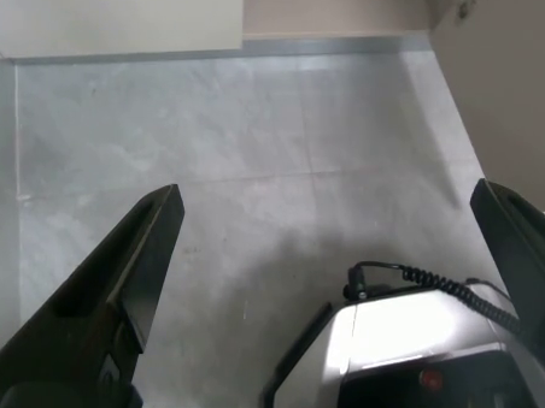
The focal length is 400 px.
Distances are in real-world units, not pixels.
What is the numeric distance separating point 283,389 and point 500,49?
58.6cm

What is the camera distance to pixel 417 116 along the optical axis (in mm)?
832

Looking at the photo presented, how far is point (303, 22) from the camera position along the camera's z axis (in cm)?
65.2

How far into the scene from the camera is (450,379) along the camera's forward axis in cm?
49.6

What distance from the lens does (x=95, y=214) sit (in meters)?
0.732

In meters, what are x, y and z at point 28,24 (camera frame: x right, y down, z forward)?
(-0.350, -0.258, 0.587)

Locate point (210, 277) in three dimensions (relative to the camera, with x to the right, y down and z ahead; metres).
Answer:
(-0.115, 0.136, 0.732)

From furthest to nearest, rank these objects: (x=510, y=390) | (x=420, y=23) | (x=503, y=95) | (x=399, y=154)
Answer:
1. (x=399, y=154)
2. (x=420, y=23)
3. (x=503, y=95)
4. (x=510, y=390)

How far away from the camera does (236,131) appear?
2.576ft

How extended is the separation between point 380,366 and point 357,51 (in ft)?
1.875

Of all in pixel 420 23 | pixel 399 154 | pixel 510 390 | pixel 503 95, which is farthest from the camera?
pixel 399 154

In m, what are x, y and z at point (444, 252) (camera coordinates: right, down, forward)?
(0.352, 0.099, 0.781)

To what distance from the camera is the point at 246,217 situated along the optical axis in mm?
757

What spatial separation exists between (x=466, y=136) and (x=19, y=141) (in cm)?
88.5

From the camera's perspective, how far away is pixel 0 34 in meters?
0.602

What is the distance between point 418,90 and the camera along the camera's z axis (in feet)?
2.760

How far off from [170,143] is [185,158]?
0.039m

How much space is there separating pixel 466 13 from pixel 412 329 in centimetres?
52.0

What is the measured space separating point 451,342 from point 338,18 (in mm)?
541

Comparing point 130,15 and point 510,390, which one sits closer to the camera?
point 510,390

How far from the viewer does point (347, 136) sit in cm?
80.7

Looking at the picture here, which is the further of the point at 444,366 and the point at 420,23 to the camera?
the point at 420,23

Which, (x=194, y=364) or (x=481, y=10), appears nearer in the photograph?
(x=481, y=10)
